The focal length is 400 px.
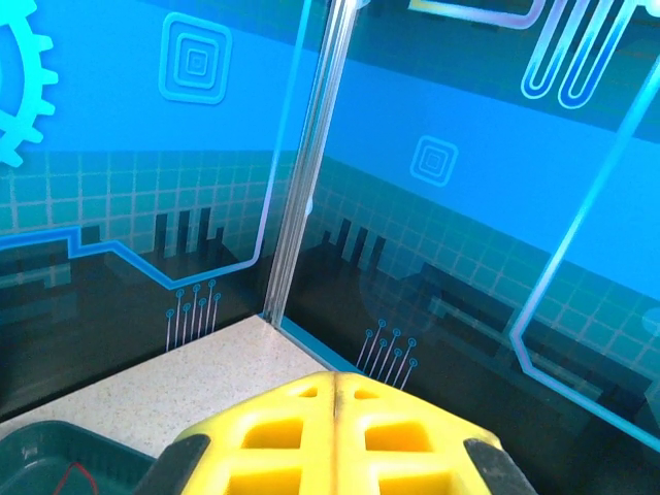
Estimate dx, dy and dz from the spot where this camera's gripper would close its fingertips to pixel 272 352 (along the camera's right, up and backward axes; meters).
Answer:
(-0.124, -0.192, -0.770)

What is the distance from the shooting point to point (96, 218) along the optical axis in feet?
1.873

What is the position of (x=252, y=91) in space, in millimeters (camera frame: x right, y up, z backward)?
(-132, 265, -681)

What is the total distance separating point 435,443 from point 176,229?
691mm

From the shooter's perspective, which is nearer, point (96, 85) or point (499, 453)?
point (499, 453)

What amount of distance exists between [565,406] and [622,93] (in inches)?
18.88

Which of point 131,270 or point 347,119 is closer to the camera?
point 131,270

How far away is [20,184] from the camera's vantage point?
479 millimetres

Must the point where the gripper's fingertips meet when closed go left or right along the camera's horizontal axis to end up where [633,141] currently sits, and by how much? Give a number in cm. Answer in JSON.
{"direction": "right", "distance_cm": 40.2}

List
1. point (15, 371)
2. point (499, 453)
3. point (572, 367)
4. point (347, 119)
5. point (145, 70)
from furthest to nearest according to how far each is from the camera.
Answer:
point (347, 119)
point (572, 367)
point (15, 371)
point (145, 70)
point (499, 453)

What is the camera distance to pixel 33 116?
46.1 cm

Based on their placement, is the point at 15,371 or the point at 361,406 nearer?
the point at 361,406

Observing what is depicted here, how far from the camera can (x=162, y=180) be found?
0.627 metres

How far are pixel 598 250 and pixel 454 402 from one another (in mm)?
384

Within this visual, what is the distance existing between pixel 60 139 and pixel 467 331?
27.22 inches

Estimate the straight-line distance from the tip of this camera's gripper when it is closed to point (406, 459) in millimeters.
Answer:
37

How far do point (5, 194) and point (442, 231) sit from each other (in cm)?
63.7

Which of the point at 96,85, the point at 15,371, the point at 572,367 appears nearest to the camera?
the point at 96,85

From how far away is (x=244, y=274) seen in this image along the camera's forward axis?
2.903 ft

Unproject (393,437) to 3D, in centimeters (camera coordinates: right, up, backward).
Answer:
(1.1, -3.4, -7.2)

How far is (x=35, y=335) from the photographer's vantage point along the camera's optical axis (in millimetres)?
573

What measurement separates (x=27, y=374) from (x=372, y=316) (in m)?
0.599

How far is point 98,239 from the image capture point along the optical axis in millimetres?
587

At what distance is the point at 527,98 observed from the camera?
591 millimetres

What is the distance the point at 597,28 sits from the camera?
52.5cm

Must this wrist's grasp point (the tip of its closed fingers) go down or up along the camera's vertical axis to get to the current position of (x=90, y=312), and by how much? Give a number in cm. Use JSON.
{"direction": "down", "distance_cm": 7.0}

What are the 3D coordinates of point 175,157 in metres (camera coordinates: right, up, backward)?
(-0.242, 0.141, -0.628)
